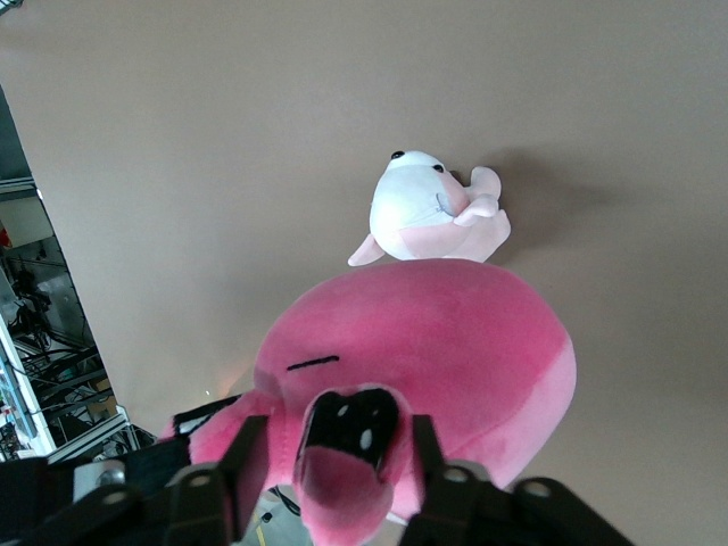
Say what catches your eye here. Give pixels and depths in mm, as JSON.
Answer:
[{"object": "black eye", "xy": [438, 168], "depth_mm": 432}]

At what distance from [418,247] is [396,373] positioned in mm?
259

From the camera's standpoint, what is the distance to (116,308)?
4.137 feet

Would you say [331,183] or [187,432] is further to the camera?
[331,183]

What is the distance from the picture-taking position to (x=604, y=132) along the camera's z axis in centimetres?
44.8

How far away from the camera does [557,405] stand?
211 mm

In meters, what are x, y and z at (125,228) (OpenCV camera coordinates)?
(-0.592, -0.115, 1.075)

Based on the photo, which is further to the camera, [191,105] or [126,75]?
[126,75]

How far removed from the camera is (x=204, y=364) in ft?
3.536

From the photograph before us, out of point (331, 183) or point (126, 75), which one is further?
point (126, 75)

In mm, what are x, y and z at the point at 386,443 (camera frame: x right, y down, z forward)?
(7, 59, 155)

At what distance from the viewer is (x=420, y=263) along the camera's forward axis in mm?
245

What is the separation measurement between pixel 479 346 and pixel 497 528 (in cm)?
10.3

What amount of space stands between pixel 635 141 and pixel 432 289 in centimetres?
35.0

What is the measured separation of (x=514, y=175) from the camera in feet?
1.683

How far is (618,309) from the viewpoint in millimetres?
497

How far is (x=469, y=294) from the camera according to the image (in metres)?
0.219

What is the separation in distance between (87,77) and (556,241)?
1021mm
